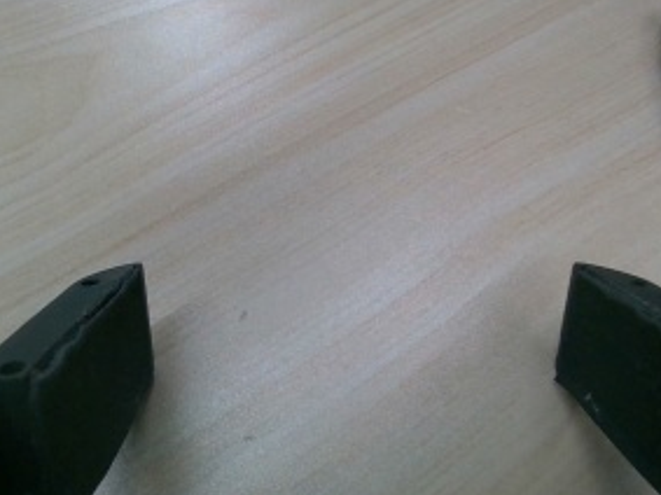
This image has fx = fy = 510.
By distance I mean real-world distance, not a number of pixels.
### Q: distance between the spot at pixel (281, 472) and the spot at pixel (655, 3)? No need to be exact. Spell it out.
eighteen centimetres

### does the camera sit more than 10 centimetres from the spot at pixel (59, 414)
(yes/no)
no

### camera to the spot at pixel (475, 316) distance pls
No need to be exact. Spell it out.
eleven centimetres

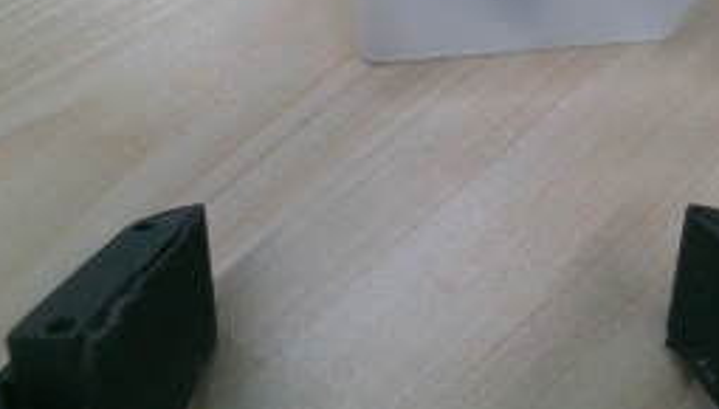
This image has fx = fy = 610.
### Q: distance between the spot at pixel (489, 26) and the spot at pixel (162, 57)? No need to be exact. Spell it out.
seven centimetres

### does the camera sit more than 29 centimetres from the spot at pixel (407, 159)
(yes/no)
no

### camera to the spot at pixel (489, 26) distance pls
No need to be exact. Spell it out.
twelve centimetres

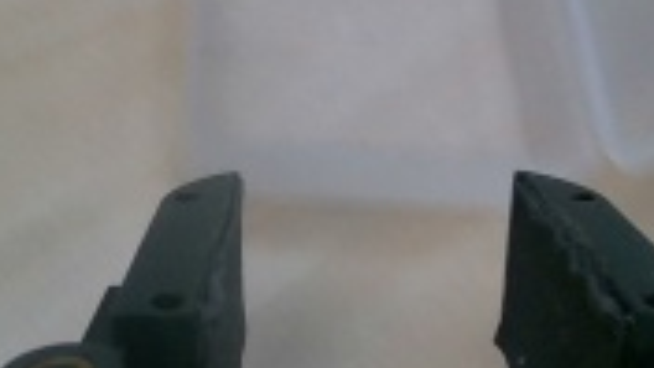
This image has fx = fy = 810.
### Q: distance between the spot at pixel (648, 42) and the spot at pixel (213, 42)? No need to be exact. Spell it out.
eight centimetres

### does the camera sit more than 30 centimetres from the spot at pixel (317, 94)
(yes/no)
no

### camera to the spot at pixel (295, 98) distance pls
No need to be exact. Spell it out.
sixteen centimetres

